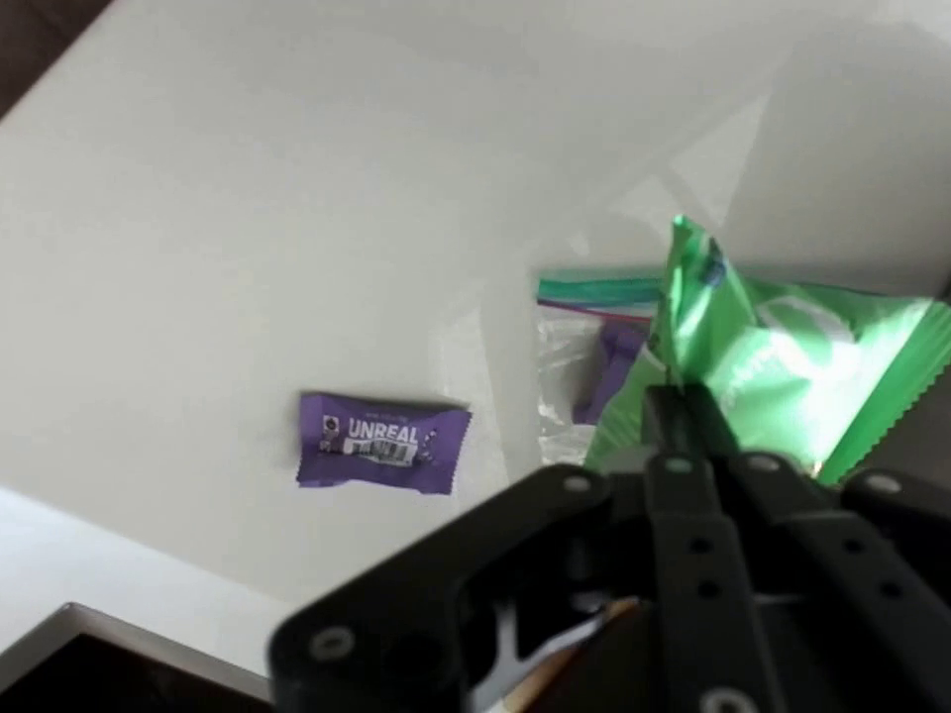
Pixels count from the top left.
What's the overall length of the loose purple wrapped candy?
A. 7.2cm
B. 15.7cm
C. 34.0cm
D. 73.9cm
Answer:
A
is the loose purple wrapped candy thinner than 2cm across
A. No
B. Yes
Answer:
A
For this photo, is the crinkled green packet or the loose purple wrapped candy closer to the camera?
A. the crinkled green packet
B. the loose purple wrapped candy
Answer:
A
